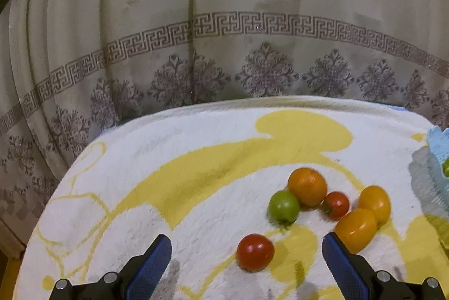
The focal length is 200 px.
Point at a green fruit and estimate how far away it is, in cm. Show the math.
Location: (283, 206)
Edge pixels: (284, 190), (284, 222)
Span in pixels = 222 - 190 = 32 px
Physical span: about 2.9 cm
Depth = focal length * physical span / span in pixels = 200 * 2.9 / 32 = 18.1 cm
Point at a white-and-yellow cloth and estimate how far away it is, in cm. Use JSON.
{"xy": [195, 175], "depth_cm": 21.4}
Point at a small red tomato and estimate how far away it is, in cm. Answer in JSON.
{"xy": [254, 252], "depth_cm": 13.7}
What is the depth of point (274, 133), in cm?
27.9
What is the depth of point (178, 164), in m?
0.229
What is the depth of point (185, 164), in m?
0.230
